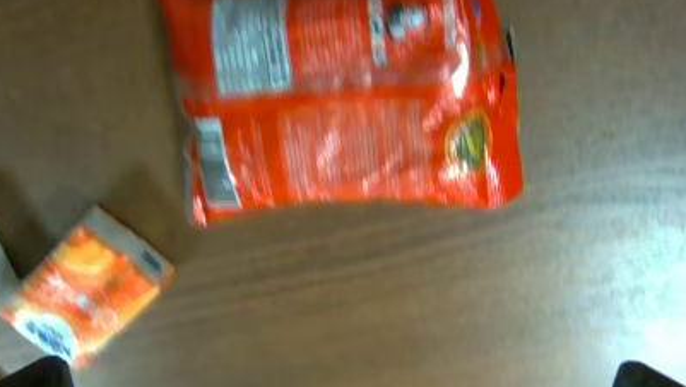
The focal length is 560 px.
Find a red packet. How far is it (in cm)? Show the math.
Pixel: (336, 83)
Edge pixels: (183, 113), (516, 70)
Size in pixels = √((516 − 183)² + (113 − 70)²) = 336 px
Actual size ≈ 14.8 cm
Depth = focal length × actual size / size in pixels = 560 × 14.8 / 336 = 24.7 cm
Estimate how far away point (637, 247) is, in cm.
27.8
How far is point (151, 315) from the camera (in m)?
0.310
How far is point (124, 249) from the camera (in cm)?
27.7
